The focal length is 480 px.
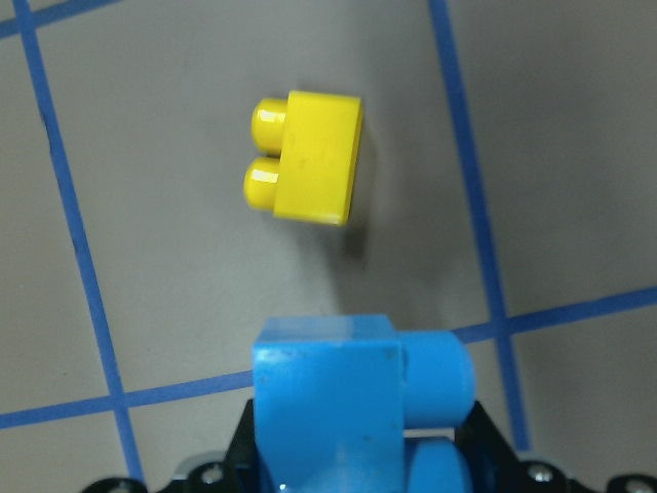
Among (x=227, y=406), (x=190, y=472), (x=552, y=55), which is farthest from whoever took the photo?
(x=227, y=406)

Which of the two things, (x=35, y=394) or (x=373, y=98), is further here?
(x=35, y=394)

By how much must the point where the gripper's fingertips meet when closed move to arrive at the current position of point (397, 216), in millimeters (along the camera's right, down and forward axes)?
(26, -76, 117)

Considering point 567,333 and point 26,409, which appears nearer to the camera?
point 567,333

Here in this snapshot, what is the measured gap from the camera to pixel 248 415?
130 millimetres

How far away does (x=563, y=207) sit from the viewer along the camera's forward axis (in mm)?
267

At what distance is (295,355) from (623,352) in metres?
0.236

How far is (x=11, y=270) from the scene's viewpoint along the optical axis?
0.995ft

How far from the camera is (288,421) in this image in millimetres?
117

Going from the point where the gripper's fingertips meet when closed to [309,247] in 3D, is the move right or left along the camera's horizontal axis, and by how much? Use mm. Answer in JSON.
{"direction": "left", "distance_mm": 25}

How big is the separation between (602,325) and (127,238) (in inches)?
11.22

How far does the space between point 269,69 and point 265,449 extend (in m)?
0.223

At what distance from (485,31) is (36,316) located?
1.055ft

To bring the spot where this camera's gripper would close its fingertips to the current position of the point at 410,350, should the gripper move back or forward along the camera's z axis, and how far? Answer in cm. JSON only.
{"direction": "back", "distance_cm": 3.4}

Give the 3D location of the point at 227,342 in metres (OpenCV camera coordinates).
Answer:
(-0.064, 0.058, 0.293)

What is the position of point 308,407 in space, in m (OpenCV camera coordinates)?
(-0.006, 0.039, 0.117)

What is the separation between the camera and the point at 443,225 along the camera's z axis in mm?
274

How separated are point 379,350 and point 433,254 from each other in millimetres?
168

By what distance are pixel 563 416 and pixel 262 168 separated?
0.223m

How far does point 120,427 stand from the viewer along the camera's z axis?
11.99 inches

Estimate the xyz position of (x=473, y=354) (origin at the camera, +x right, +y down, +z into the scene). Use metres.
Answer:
(0.083, 0.062, 0.279)

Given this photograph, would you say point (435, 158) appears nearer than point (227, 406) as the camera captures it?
Yes

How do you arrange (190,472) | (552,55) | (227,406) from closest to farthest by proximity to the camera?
(190,472)
(552,55)
(227,406)

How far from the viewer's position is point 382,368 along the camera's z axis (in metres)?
0.117

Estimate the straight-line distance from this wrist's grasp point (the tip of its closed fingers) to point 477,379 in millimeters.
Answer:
142

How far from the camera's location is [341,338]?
0.397 ft

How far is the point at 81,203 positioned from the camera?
0.295m
